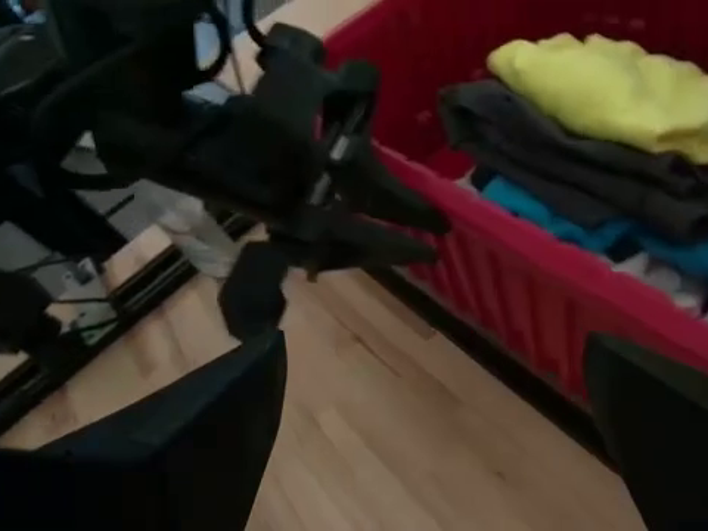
Of point (481,459) and point (661,106), the one with the larger depth is point (481,459).
The distance separating point (410,397) and point (661,106) is roughly 346 mm.
The camera sees point (301,406) at a depth of 536 mm.
